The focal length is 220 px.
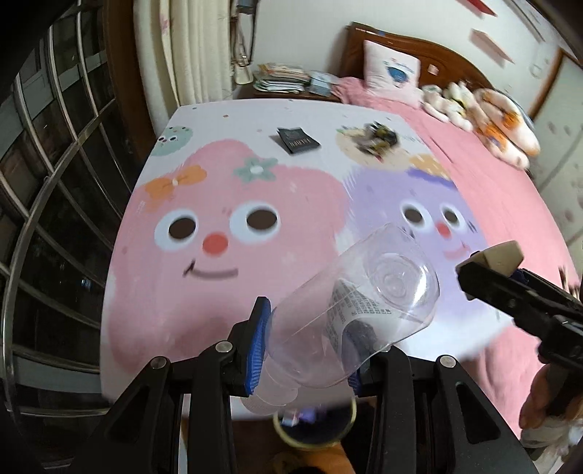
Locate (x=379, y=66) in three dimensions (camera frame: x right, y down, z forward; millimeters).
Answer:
(452, -1057, 923)

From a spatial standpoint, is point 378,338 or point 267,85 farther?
point 267,85

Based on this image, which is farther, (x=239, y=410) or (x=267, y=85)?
(x=267, y=85)

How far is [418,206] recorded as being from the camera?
14.31 inches

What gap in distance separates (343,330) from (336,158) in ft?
1.268

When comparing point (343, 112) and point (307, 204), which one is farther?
point (343, 112)

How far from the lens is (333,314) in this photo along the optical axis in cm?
8.0

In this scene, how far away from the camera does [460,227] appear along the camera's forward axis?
35.5 centimetres

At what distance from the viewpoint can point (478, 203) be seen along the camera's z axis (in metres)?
0.673

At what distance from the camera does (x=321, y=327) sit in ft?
0.265

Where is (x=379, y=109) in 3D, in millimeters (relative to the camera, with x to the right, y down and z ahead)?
(380, -680, 900)

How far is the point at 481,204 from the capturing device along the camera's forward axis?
2.219 feet

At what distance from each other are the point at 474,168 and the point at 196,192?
1.202m

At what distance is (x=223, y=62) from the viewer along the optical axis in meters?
0.635

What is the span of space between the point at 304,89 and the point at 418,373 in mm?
1332

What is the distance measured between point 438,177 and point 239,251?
0.456m

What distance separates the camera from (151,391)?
0.049m
